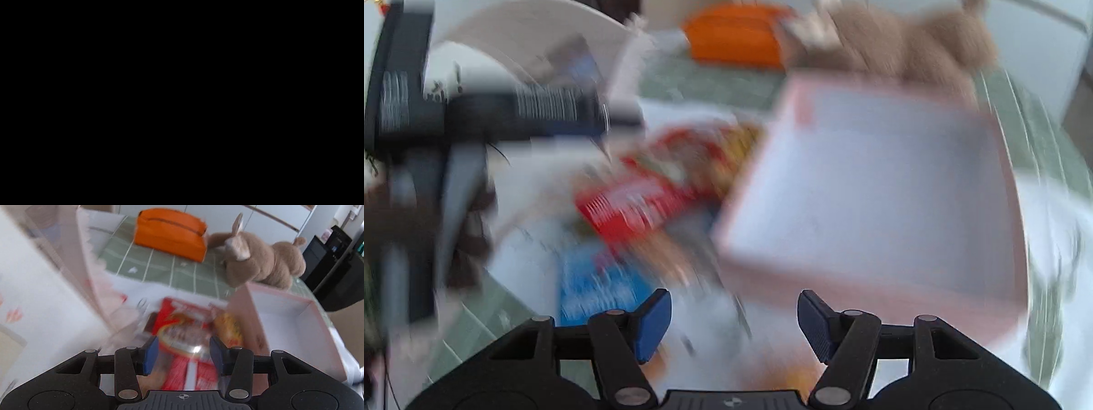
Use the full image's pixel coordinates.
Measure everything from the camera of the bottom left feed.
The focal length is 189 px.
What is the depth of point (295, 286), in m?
0.499
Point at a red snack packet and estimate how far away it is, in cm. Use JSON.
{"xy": [183, 347], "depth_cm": 22.0}
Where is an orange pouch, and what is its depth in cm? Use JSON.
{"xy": [171, 233], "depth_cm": 36.2}
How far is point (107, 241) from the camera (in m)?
0.365
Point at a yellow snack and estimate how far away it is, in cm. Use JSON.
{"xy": [229, 329], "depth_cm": 26.7}
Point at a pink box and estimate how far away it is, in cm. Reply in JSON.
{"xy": [295, 314], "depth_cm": 37.3}
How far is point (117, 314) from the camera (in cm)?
24.0
